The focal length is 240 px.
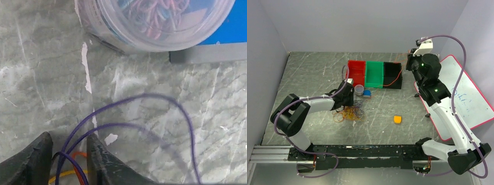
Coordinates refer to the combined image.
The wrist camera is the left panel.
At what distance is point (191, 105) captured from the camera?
0.589ft

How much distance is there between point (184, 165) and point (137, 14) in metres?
0.118

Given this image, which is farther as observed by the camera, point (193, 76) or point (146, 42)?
point (193, 76)

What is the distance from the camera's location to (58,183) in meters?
0.149

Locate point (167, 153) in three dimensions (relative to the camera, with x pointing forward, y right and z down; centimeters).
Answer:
(17.8, 3.0, 4.3)

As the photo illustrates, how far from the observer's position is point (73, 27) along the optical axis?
0.471 ft

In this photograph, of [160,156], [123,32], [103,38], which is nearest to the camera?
[123,32]

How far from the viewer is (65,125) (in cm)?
14.8

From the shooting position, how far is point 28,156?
3.74 inches

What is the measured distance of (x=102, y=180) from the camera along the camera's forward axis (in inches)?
3.05

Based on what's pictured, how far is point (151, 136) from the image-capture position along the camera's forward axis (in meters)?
0.171

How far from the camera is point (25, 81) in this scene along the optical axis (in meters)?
0.136

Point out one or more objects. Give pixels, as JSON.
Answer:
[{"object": "purple cable", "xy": [133, 97]}]

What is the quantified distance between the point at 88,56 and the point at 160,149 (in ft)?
0.269

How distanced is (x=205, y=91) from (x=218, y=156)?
2.01 inches

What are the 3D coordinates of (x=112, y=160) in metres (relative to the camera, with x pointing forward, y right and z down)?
(0.099, -0.005, 0.028)

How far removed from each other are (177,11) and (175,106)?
73 millimetres

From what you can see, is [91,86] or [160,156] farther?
[160,156]
